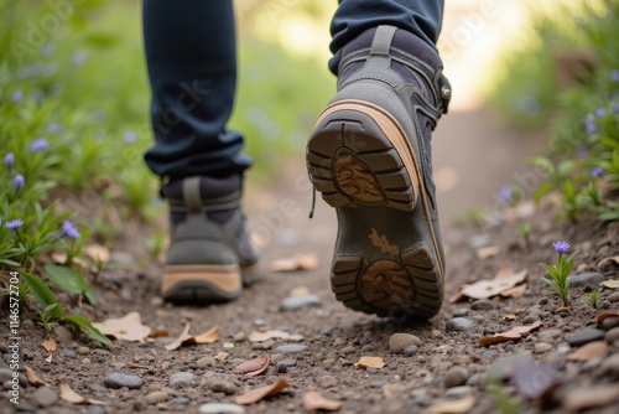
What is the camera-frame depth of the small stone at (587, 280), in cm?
200.9
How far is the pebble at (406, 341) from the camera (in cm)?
198.7
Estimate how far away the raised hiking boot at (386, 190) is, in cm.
196.6
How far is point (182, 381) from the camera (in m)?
1.953
